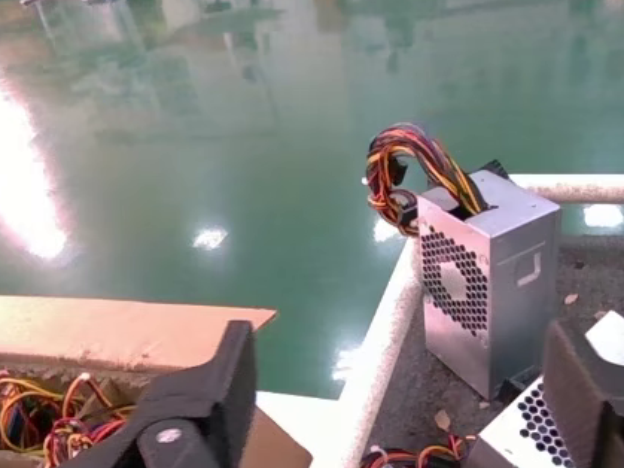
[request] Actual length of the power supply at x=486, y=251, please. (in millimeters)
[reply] 183 mm
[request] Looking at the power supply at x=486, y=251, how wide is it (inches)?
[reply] 4.0 in
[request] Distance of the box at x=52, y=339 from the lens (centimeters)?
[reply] 58.5 cm
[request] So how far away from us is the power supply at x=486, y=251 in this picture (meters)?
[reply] 0.454 m
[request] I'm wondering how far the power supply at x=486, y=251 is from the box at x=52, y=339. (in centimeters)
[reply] 39.3 cm
